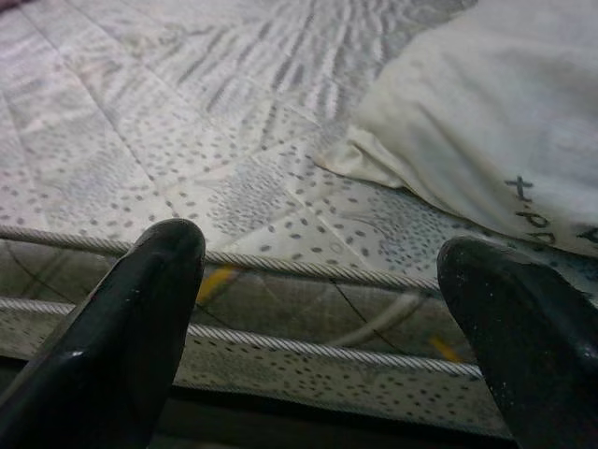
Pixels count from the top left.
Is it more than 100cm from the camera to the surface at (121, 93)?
No

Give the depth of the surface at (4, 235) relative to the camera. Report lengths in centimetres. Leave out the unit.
32.4

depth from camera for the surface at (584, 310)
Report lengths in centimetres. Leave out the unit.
6.1

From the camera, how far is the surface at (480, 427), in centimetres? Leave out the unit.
37.7

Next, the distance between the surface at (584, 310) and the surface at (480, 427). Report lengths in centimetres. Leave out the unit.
39.2

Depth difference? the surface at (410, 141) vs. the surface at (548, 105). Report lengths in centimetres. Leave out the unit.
6.9

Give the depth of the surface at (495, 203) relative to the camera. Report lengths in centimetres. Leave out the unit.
27.4

